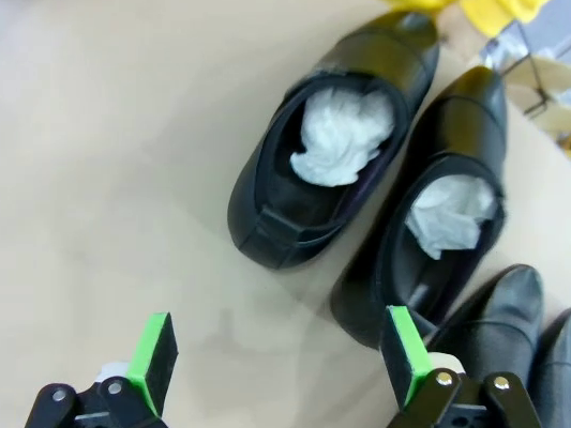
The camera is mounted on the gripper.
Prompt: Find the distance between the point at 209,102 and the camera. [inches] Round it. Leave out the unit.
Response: 12

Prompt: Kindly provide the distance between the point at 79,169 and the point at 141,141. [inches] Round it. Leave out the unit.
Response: 2

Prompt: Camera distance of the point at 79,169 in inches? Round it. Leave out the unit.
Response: 11

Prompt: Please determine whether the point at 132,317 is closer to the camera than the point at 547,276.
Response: Yes

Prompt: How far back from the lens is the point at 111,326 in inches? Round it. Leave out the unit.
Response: 10

